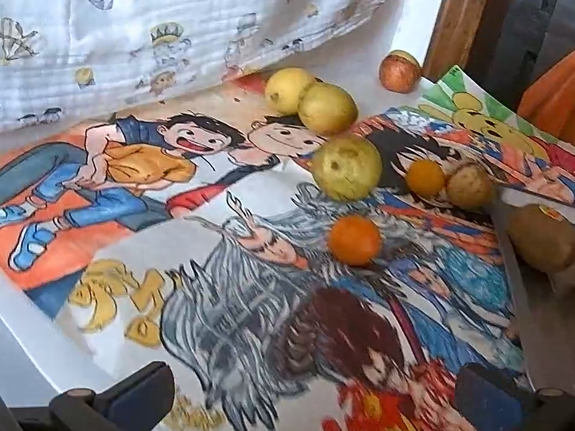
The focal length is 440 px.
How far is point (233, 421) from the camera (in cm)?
15.9
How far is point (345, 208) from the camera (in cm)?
33.4
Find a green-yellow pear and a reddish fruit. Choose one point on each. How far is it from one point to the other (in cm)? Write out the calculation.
Green-yellow pear: pixel (347, 168), depth ~ 30.7 cm
Reddish fruit: pixel (401, 71), depth ~ 63.2 cm
Gap across the image ~ 25.2 cm
Depth gap = 63.2 - 30.7 = 32.5 cm
Distance = sqrt(gap across the image**2 + depth gap**2) = sqrt(25.2**2 + 32.5**2) = 41.1 cm
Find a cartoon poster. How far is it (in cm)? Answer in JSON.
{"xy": [133, 180], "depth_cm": 29.9}
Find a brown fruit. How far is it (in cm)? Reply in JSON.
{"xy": [471, 186], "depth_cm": 35.6}
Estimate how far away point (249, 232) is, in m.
0.28
